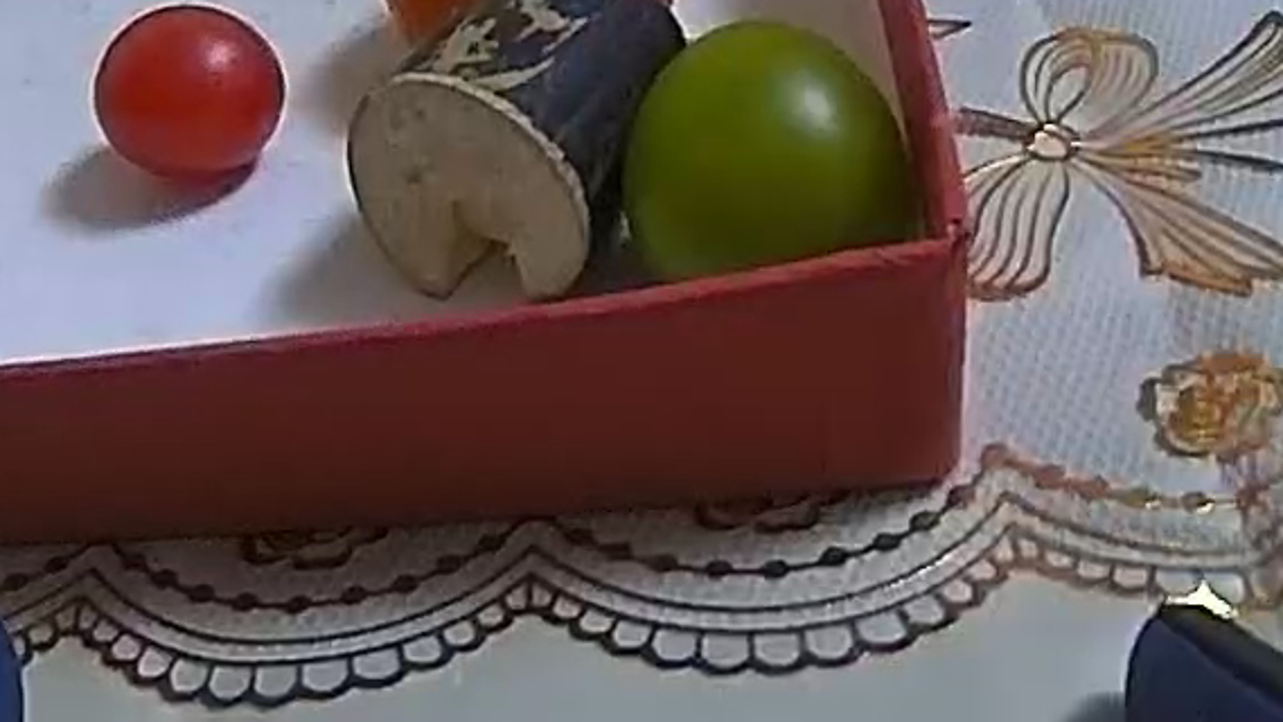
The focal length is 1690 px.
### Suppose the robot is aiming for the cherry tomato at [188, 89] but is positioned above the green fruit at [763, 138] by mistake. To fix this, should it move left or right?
left

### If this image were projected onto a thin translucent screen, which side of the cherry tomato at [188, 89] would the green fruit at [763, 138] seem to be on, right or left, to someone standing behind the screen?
left

